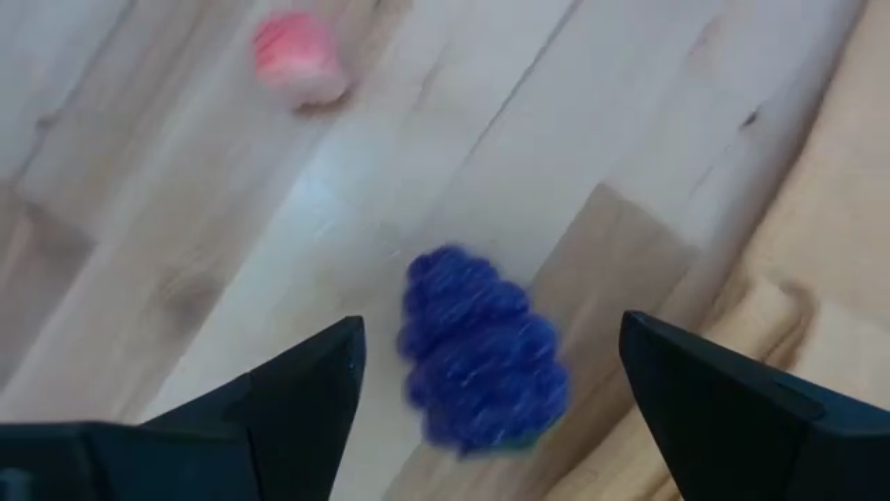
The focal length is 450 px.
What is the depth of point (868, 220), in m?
0.156
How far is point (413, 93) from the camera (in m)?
0.153
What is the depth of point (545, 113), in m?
0.156
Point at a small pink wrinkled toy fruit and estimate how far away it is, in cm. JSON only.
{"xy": [295, 48], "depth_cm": 12.7}
